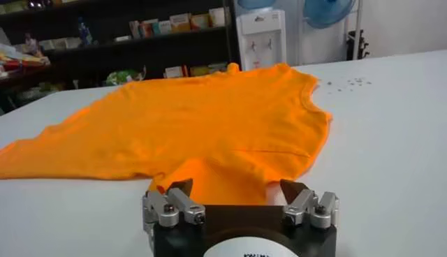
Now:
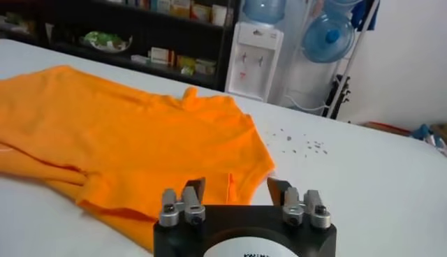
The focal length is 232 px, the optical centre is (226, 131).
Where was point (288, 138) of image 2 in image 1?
[329, 83]
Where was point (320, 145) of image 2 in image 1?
[362, 79]
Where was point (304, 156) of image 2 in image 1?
[349, 90]
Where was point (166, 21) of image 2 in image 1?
[171, 41]
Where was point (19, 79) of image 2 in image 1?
[84, 111]
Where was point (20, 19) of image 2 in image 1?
[51, 85]
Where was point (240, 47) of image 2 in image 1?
[246, 38]
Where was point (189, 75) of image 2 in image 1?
hidden
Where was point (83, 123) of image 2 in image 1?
[149, 122]
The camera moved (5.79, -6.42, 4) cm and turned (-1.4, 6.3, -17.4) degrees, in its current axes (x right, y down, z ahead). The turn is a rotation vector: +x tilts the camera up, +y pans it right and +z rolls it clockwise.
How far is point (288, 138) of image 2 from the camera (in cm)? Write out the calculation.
Same point in image 1: (329, 83)
Lens distortion: small
Without the rotation = (329, 83) rotated by (1.4, -6.3, 17.4) degrees = (310, 107)
Disparity in y = 107 - 138 = -31 px
Pixels from centre = 107 - 131 = -24 px
Depth = (focal length · move down - pixels from centre · move ahead) / disparity = (232 · (-6.42) - (-24) · 4) / (-31) = (-1489.44 - (-96)) / (-31) = -1393.44 / (-31) = 44.9 cm
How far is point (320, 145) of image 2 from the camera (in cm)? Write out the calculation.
Same point in image 1: (362, 79)
Lens distortion: small
Without the rotation = (362, 79) rotated by (1.4, -6.3, 17.4) degrees = (340, 113)
Disparity in y = 113 - 145 = -32 px
Pixels from centre = 113 - 131 = -18 px
Depth = (focal length · move down - pixels from centre · move ahead) / disparity = (232 · (-6.42) - (-18) · 4) / (-32) = (-1489.44 - (-72)) / (-32) = -1417.44 / (-32) = 44.3 cm
